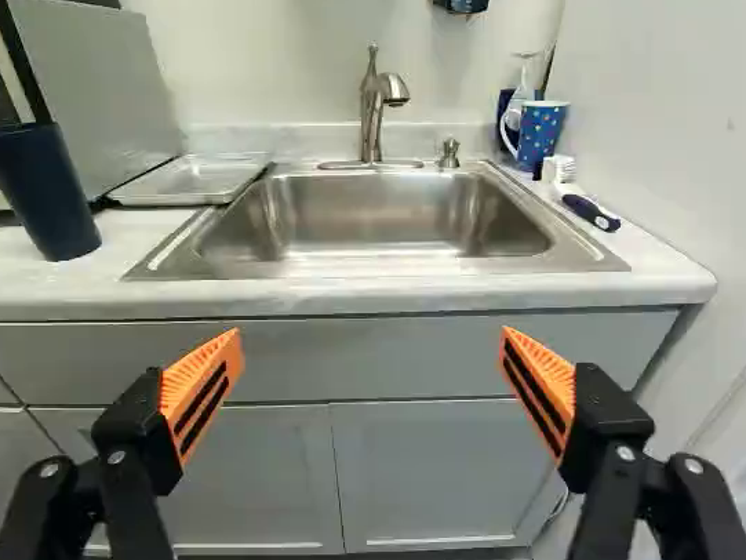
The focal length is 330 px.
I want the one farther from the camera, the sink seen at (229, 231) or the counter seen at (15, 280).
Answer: The sink is the more distant one.
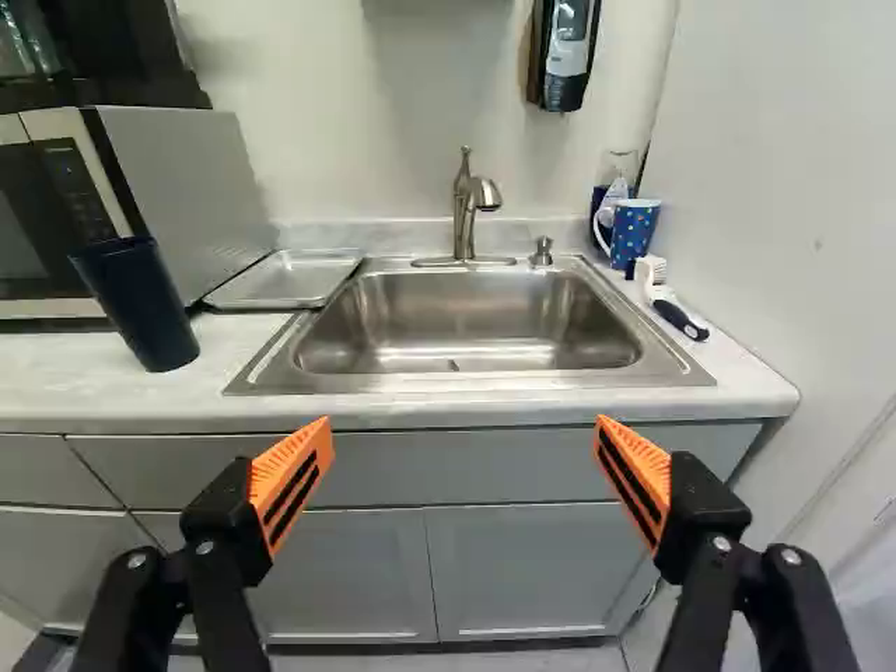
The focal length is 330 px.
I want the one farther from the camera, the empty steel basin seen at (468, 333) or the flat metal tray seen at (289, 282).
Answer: The empty steel basin is the more distant one.
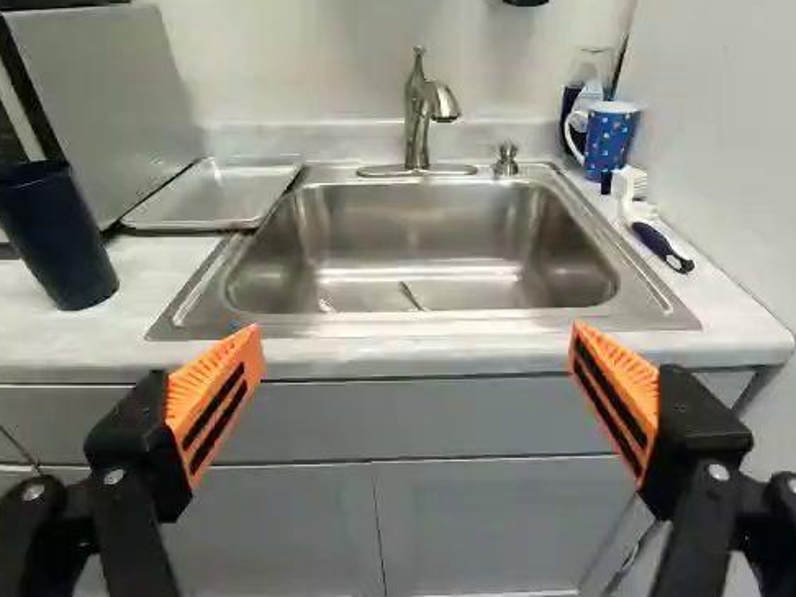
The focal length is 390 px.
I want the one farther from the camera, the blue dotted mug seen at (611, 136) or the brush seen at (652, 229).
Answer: The blue dotted mug is the more distant one.
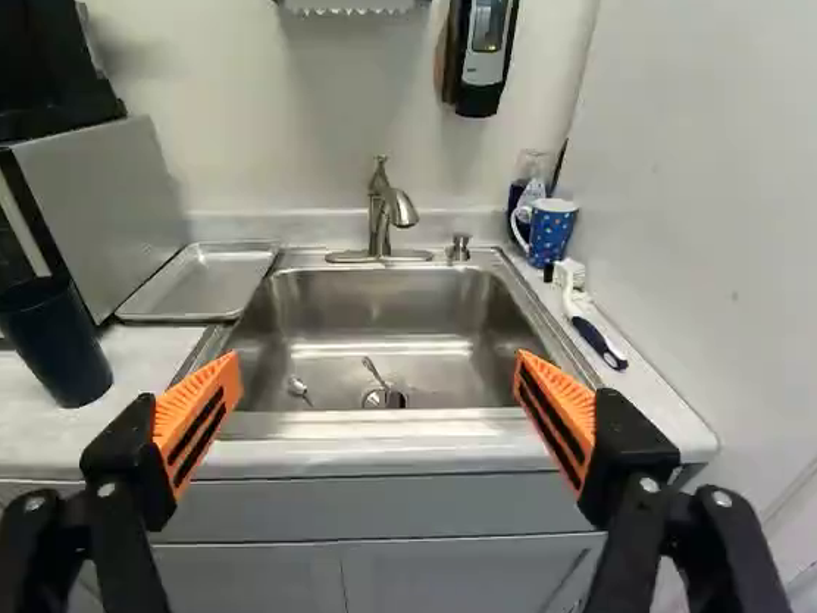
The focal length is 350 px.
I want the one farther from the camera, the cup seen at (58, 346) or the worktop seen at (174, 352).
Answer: The worktop is the more distant one.
